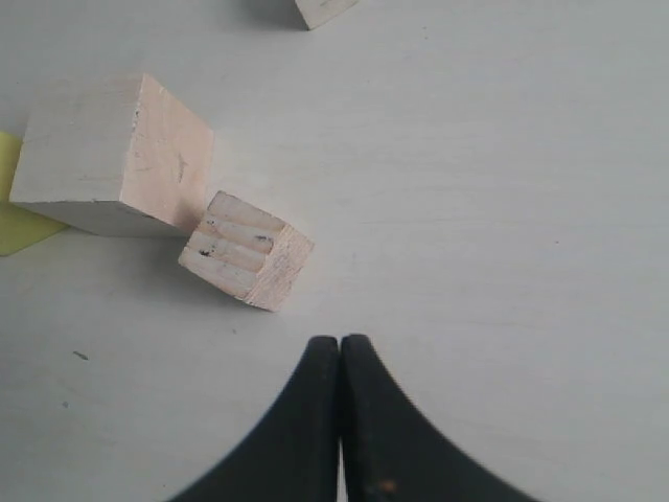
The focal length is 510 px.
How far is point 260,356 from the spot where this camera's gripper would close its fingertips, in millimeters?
210

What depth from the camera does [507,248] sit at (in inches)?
11.52

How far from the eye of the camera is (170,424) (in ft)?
1.071

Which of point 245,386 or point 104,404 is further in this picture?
point 104,404

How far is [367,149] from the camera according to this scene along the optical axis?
33.5 cm

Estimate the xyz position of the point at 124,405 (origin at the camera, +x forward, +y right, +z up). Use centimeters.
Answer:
(34.0, -13.6, -11.4)

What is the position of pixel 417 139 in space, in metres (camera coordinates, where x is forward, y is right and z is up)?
(0.327, 0.054, 0.058)

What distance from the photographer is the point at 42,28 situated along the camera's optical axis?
459 mm

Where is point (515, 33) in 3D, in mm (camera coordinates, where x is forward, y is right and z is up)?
(326, 115, 124)

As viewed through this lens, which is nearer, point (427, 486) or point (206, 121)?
point (427, 486)

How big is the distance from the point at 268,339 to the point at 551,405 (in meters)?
0.163

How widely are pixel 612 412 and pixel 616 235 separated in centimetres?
9.1

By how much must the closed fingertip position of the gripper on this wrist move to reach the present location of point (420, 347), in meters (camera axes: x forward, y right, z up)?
(0.172, 0.048, -0.032)

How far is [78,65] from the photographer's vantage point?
0.434 meters

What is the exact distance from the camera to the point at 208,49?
398 mm

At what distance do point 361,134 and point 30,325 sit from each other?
0.277 metres

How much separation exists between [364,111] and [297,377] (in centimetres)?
27.1

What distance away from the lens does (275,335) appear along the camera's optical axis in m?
0.321

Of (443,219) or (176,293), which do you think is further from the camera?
(176,293)

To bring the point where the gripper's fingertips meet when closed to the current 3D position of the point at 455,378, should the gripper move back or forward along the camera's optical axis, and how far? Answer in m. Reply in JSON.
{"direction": "forward", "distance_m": 0.162}

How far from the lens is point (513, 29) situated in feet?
1.072

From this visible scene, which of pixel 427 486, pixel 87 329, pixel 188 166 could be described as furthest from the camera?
pixel 87 329

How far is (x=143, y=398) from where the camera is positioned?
0.337 metres

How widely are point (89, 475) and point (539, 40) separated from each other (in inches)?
15.57

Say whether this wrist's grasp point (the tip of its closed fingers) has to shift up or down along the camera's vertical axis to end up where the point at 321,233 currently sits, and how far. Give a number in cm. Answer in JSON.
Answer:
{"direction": "up", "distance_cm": 3.2}

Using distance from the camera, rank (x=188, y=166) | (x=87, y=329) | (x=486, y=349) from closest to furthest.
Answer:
(x=486, y=349) < (x=188, y=166) < (x=87, y=329)

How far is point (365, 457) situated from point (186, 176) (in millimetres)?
295
